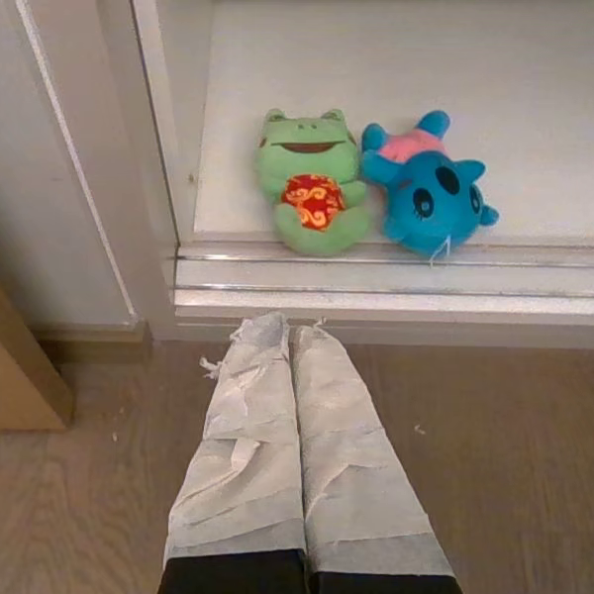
Knock the green frog plush into the teal-blue plush toy: which way does the teal-blue plush toy go on camera, right or left?
right
Once the image is turned upside down by a half-turn rotation, is the teal-blue plush toy on the left or right of the green frog plush?
left
